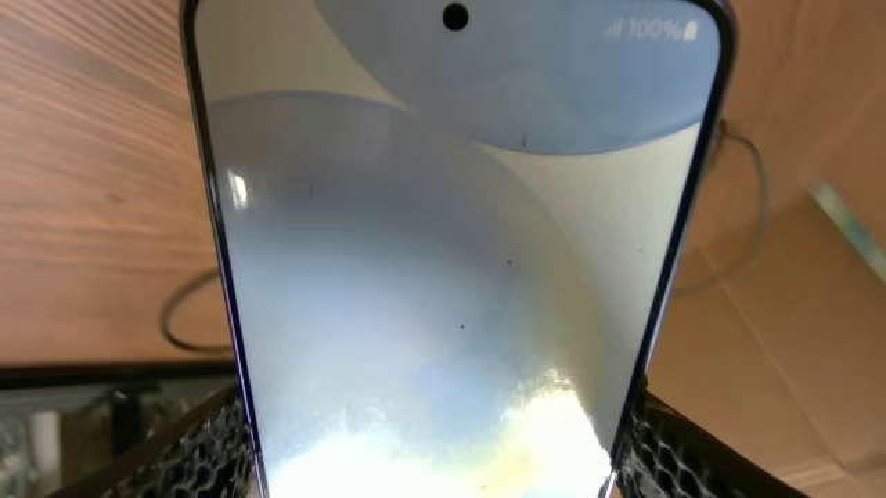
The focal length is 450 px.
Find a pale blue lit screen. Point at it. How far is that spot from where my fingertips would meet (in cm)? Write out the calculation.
Where the fingertips would meet: pixel (439, 408), depth ≈ 9.5 cm
Pale blue lit screen: pixel (457, 249), depth ≈ 7.0 cm
Forward = object depth − fingertip depth = 7.0 − 9.5 = -2.5 cm
Right of the fingertips ≈ 0.3 cm
Down from the fingertips ≈ -3.4 cm
Straight-line distance = √(forward² + right² + down²) = √((-2.5)² + 0.3² + (-3.4)²) = 4.2 cm
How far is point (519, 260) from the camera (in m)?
0.07
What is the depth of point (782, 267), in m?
0.84
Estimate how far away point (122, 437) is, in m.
0.42
